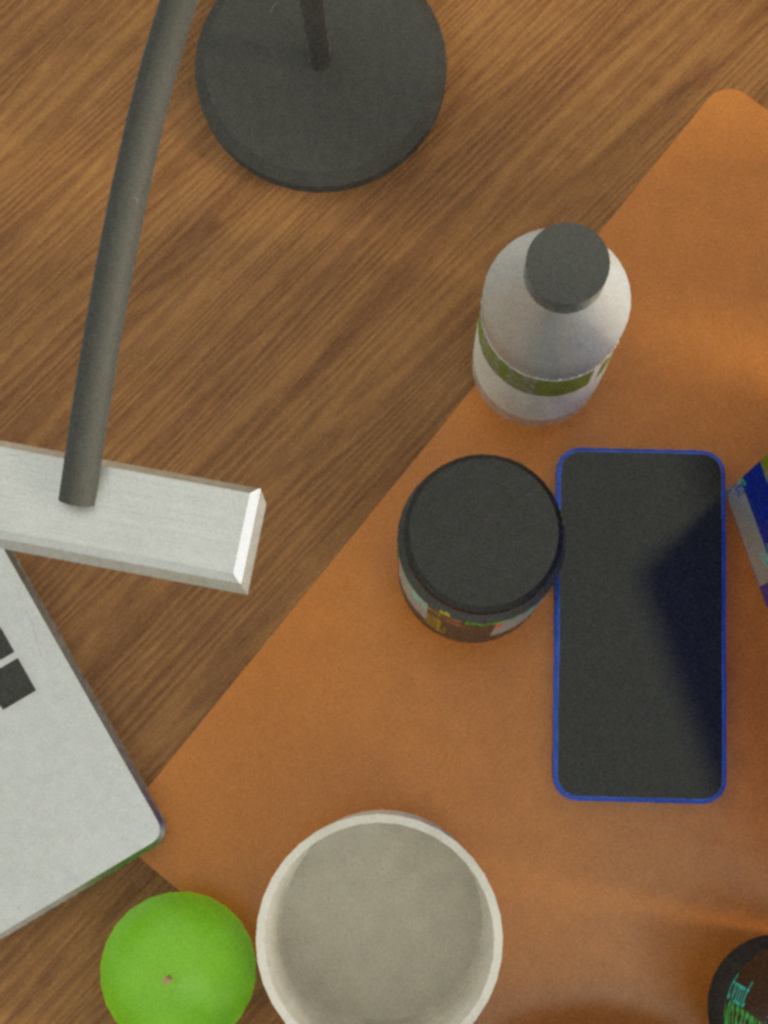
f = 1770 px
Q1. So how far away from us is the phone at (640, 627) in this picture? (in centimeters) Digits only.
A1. 75.1

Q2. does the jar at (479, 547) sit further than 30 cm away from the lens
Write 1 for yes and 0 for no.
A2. 1

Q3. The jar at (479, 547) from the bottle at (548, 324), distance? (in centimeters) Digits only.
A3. 8.6

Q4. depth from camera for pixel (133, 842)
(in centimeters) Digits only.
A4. 73.6

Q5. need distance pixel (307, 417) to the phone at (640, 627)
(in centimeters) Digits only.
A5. 17.1

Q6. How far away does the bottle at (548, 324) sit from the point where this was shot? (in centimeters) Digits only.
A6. 64.7

